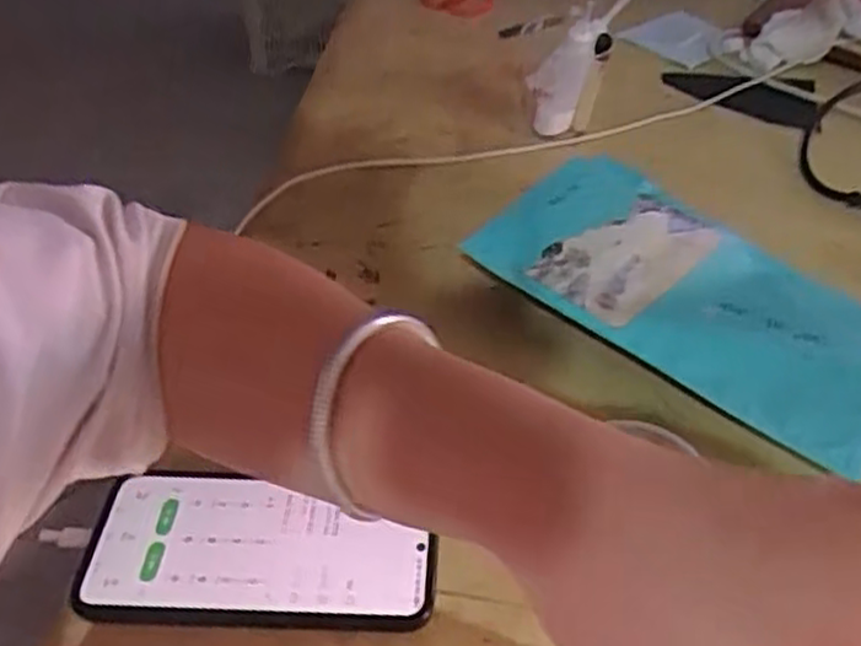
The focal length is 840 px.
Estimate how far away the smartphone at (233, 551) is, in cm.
39.4
